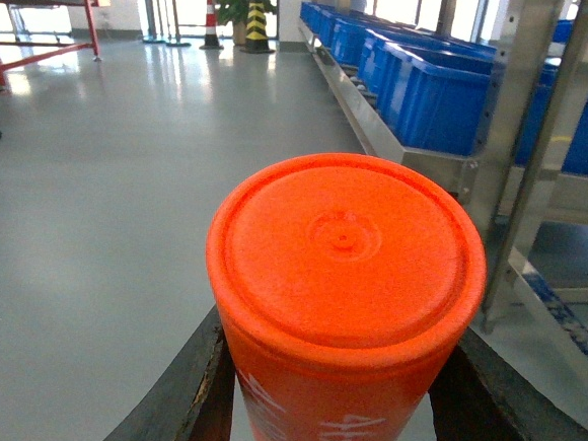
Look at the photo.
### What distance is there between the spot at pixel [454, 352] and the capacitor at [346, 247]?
About 3.0 centimetres.

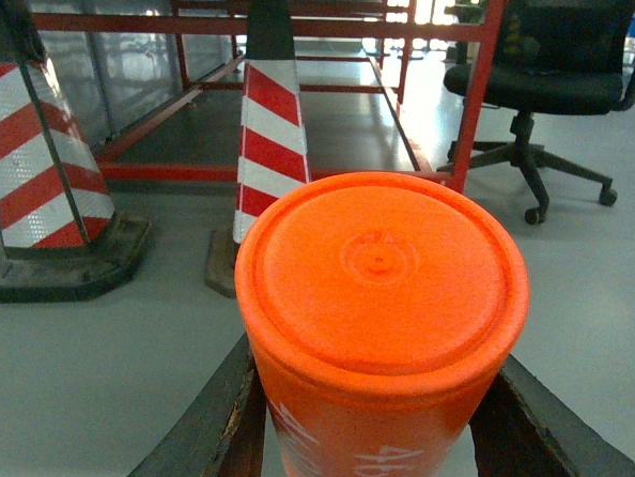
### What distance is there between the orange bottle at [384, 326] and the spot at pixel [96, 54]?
About 200.6 centimetres.

